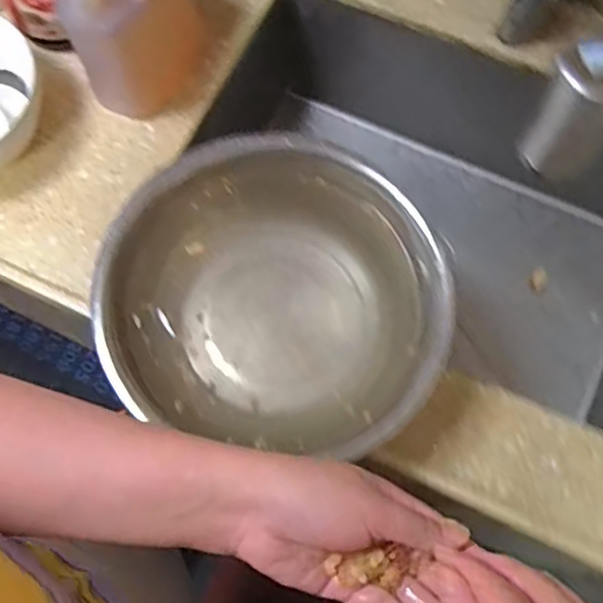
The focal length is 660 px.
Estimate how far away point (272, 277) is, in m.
0.537
